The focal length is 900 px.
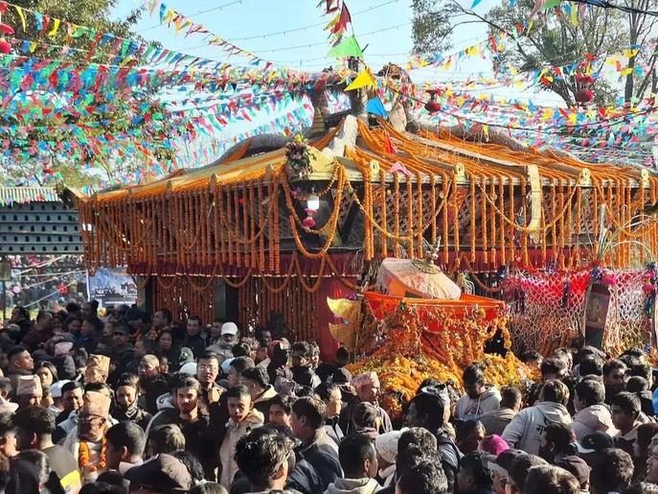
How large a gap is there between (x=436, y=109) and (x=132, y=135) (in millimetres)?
5619

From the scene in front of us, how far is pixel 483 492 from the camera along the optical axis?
420 centimetres

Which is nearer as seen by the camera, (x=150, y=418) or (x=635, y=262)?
(x=150, y=418)

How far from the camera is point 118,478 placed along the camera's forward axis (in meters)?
4.31

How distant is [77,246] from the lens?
1940cm

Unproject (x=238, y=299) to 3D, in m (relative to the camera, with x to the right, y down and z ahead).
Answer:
(-1.38, 0.80, 13.64)

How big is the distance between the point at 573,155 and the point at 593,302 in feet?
15.0

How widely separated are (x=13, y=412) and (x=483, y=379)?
10.6 ft

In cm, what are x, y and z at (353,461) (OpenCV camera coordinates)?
(12, 104, 434)

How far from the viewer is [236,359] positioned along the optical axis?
22.4 ft

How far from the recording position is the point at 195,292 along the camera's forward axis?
14548 millimetres

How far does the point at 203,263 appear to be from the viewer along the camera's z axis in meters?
12.8

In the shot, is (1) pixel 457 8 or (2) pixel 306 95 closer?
(2) pixel 306 95

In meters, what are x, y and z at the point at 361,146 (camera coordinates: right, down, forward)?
(0.50, -1.54, 13.66)

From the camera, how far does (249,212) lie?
1169cm

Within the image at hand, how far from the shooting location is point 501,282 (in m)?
12.9

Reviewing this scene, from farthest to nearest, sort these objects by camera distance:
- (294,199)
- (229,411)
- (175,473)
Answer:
(294,199), (229,411), (175,473)

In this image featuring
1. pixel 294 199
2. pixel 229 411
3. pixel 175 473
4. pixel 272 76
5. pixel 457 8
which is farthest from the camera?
pixel 457 8

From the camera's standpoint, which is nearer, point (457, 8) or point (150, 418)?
point (150, 418)

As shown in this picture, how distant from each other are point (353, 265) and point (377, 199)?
38.1 inches

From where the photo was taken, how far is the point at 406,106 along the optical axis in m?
15.2

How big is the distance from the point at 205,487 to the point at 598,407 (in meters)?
2.93

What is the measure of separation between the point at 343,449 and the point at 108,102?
39.5ft
